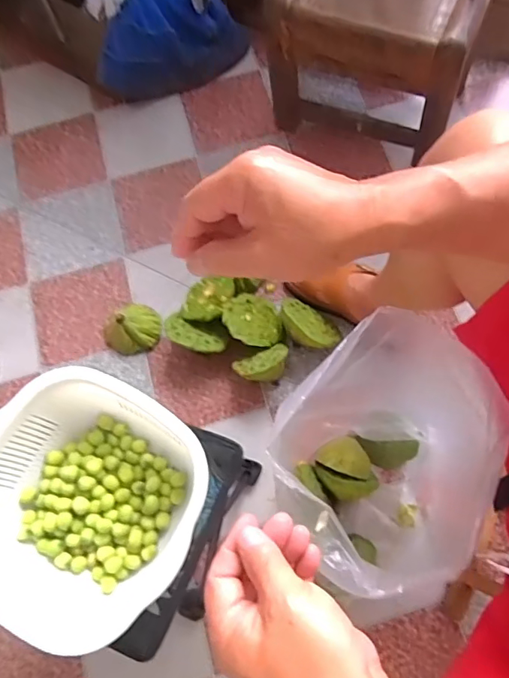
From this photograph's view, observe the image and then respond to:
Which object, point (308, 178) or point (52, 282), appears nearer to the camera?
point (308, 178)

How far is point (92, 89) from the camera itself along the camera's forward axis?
117.2 centimetres

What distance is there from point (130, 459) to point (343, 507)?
0.346 meters

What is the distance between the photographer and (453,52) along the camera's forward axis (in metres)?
0.723

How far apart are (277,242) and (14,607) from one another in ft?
1.579

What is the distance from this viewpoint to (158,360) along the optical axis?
0.885m

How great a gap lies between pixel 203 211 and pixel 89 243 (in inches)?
29.48

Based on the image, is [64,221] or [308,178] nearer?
[308,178]

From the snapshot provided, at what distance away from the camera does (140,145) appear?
107.2cm

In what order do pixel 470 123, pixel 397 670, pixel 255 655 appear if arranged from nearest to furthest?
pixel 255 655
pixel 470 123
pixel 397 670

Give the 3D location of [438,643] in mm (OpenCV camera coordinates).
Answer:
(281, 466, 645)

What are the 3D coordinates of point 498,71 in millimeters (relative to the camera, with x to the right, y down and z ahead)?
(540, -579, 1021)

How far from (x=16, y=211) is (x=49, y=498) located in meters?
0.687

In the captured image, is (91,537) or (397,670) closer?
(91,537)

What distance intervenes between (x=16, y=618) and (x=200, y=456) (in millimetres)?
245

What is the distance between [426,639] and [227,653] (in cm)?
54.7

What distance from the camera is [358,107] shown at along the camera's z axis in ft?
3.599

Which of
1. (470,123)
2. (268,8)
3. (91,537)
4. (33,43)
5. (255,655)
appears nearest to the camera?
(255,655)

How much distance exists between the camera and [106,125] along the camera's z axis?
1.112 meters

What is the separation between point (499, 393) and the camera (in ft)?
1.393

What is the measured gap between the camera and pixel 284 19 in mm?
835

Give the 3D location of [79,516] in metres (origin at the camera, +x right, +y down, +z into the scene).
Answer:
(-0.207, 0.217, 0.583)

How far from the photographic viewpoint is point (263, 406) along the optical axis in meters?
0.822
